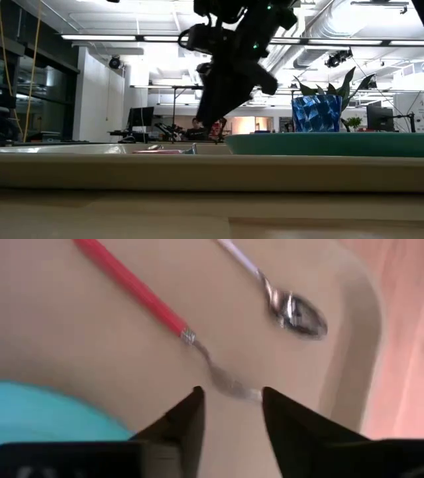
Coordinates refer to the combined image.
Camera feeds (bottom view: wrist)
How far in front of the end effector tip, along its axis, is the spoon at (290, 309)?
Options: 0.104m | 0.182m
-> 0.104m
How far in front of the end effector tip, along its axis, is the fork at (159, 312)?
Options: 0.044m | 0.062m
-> 0.062m
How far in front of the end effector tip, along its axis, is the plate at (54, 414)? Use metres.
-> 0.006m.
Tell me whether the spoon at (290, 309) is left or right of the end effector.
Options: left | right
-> right
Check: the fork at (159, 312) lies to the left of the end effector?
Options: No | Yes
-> Yes
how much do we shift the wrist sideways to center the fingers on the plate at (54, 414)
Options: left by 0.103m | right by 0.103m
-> left by 0.103m
